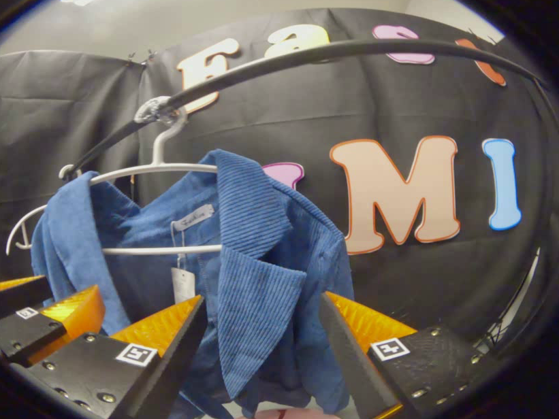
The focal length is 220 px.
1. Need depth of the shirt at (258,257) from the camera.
0.180 metres
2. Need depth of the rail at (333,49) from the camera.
0.125 metres
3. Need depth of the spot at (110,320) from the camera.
0.128 metres
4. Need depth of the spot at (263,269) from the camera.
0.176 metres
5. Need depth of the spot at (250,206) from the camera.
0.191 metres
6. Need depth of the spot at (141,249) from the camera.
0.196 metres
